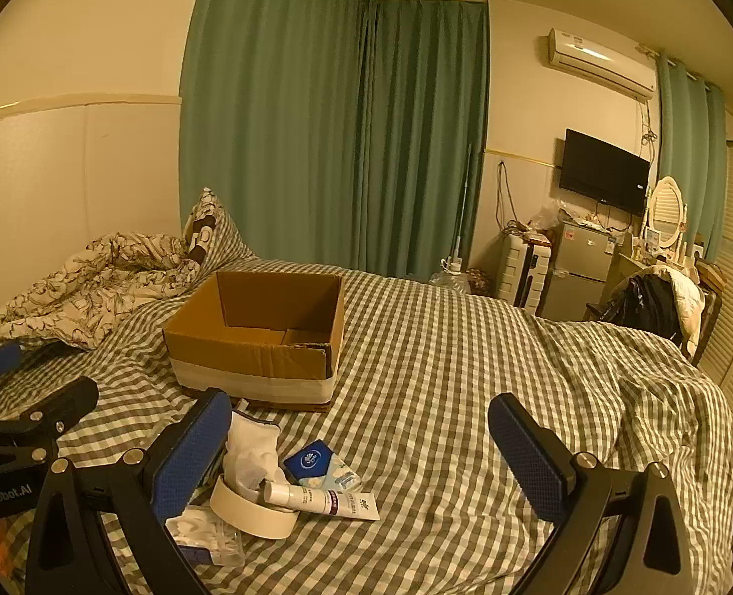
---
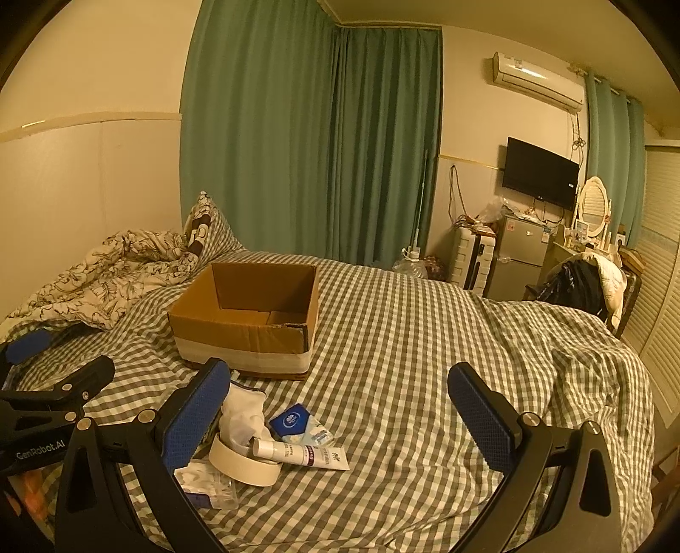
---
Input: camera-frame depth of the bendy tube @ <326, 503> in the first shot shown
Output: 0.22 metres
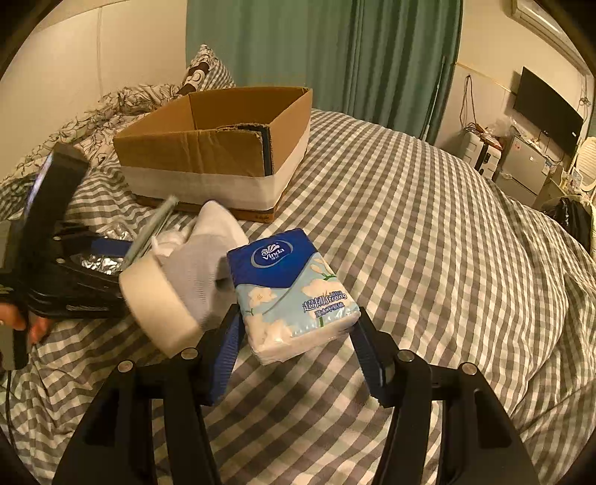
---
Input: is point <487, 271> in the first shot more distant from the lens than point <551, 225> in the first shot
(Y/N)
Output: Y
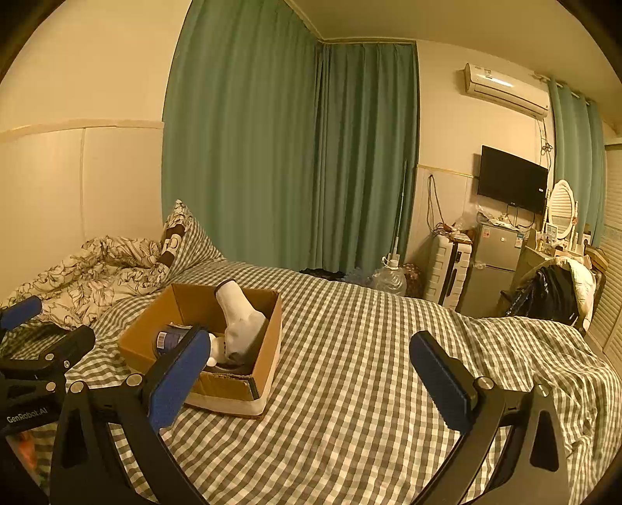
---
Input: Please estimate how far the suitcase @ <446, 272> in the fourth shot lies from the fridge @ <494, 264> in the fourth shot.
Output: 0.40 metres
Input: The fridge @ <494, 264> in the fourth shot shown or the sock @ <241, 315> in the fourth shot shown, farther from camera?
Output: the fridge
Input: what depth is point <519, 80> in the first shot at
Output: 1.58 metres
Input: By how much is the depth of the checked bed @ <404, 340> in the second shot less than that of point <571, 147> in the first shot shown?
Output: 1.09 metres
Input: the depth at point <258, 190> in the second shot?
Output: 1.30 metres
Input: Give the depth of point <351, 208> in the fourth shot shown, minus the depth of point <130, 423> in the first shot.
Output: 1.91 metres
